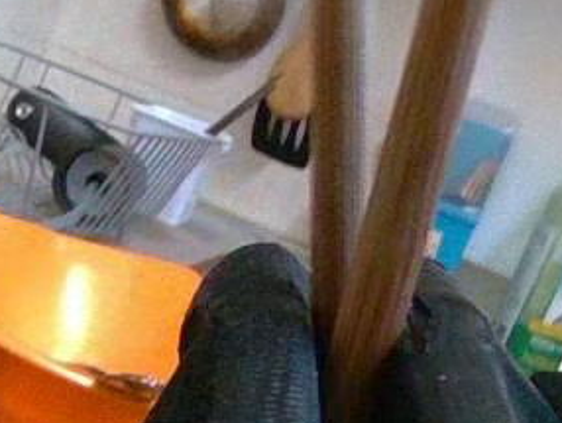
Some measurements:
Comparing the spot at pixel (x=492, y=270) with the spot at pixel (x=211, y=148), the object at greater depth is the spot at pixel (x=492, y=270).
The depth of the spot at pixel (x=549, y=268) is 703 mm.
The spot at pixel (x=397, y=134) has a depth from the camera of 69 mm.
Measured in 3D, the distance from the spot at pixel (x=476, y=268) to the spot at pixel (x=285, y=219) is 218 mm.
The spot at pixel (x=492, y=270) and the spot at pixel (x=397, y=134) are 814 mm apart.
Measured point to point, the spot at pixel (x=549, y=268) and the spot at pixel (x=390, y=394) are 672 mm apart.
